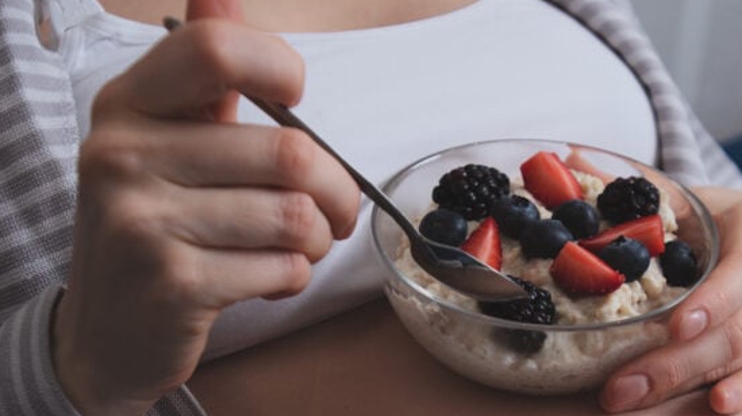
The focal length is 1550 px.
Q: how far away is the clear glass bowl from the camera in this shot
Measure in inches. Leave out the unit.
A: 21.7
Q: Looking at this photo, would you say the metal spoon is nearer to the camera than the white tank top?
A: yes
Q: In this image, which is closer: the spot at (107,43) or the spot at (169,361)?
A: spot at (169,361)
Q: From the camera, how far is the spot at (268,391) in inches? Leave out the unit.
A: 24.2
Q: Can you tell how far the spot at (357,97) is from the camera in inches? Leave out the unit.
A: 25.2
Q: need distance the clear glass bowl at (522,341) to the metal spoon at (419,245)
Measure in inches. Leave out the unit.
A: 2.0
